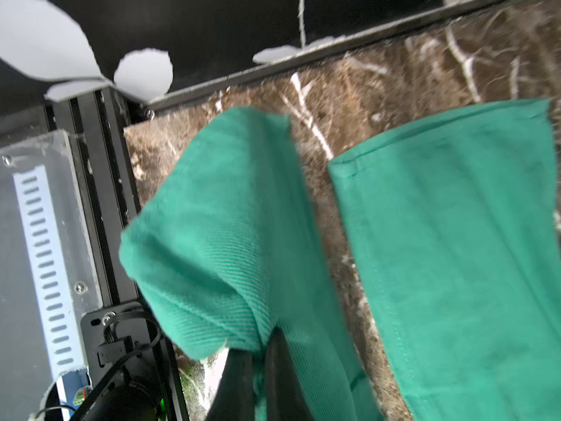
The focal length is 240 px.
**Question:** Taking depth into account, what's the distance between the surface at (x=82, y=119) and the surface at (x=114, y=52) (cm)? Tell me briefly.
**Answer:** I'd say 8.5 cm.

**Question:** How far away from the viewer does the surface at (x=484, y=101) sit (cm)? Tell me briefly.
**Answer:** It's 24.7 cm away.

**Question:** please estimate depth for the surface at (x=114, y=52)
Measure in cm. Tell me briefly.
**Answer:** Roughly 21.0 cm from the viewpoint.

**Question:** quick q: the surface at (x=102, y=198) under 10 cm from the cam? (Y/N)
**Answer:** N

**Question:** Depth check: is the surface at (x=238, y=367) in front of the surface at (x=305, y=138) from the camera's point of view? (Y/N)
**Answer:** Y

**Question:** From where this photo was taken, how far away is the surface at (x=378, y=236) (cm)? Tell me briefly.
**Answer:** The depth is 24.1 cm.

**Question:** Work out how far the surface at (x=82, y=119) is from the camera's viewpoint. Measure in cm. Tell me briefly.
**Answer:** 24.6 cm.

